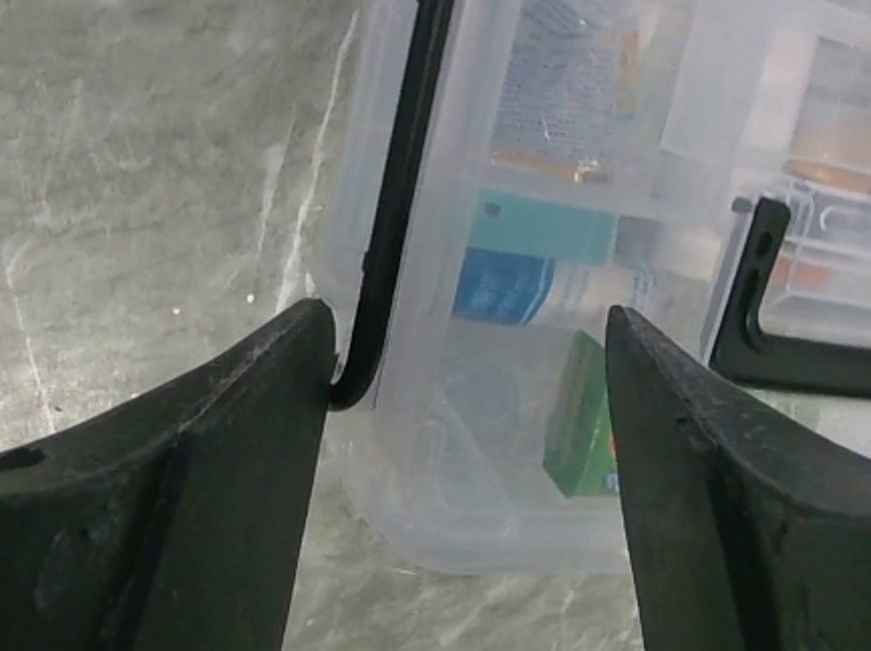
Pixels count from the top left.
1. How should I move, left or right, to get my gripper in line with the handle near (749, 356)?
Right.
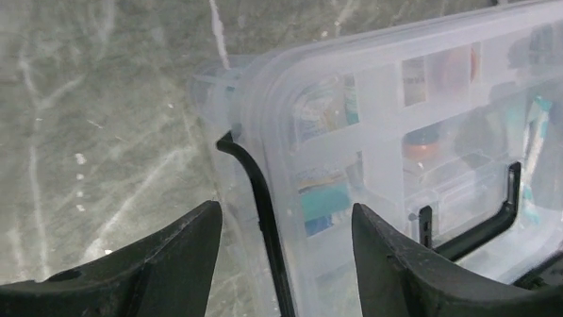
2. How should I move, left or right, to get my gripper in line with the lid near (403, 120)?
Right.
